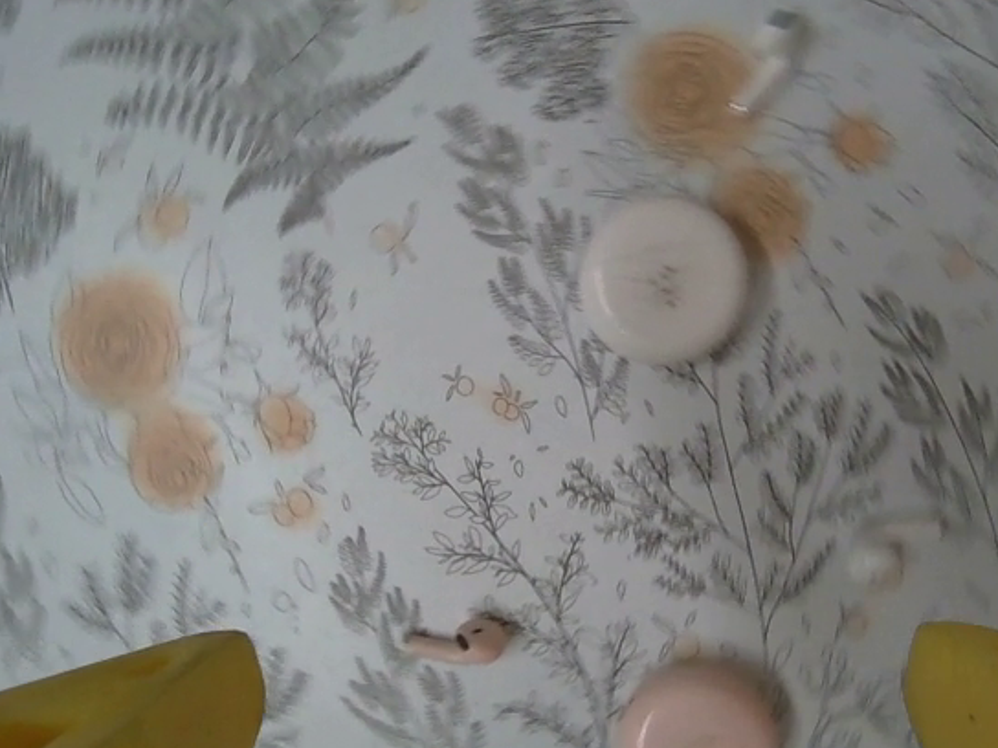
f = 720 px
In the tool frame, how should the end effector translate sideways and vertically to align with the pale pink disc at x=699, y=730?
It's 0.036m to the right and 0.108m down.
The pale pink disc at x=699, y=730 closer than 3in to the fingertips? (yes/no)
no
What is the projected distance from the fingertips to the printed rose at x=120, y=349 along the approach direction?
The printed rose at x=120, y=349 is 0.139m ahead.
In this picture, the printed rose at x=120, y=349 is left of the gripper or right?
My answer: left.
